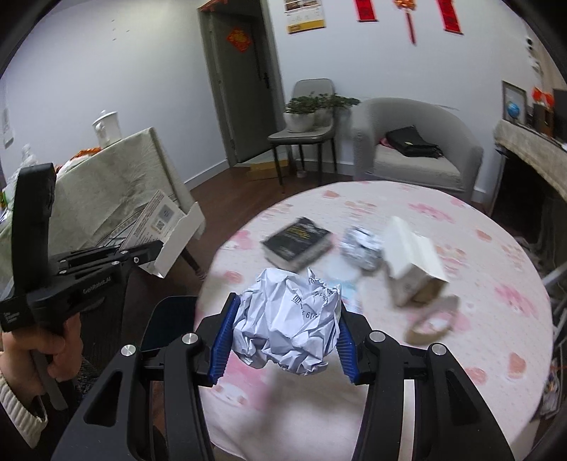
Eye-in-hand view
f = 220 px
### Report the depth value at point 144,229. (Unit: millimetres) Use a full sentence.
The camera's distance to point 144,229 comes out to 180 millimeters.

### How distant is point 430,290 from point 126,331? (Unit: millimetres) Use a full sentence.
Measured in 3D, the distance from point 126,331 to point 430,290 is 1138 millimeters.

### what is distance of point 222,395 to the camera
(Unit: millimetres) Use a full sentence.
The z-distance from the camera to point 222,395 is 142 millimeters.

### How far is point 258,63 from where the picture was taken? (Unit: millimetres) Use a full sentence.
In camera coordinates, point 258,63 has a depth of 2103 millimeters.

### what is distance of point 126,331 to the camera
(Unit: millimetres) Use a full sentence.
Point 126,331 appears at a camera distance of 771 millimeters.

